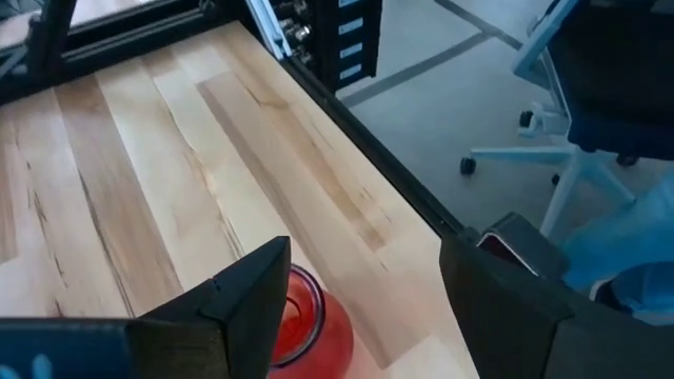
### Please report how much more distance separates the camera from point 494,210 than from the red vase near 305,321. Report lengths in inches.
44.1 inches

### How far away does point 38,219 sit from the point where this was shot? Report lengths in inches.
11.3 inches

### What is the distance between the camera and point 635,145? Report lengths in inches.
31.6 inches

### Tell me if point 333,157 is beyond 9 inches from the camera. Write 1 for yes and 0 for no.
1

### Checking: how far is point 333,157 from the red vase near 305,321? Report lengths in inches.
7.7 inches

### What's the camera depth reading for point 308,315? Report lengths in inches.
5.7 inches

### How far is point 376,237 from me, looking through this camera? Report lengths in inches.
10.7 inches

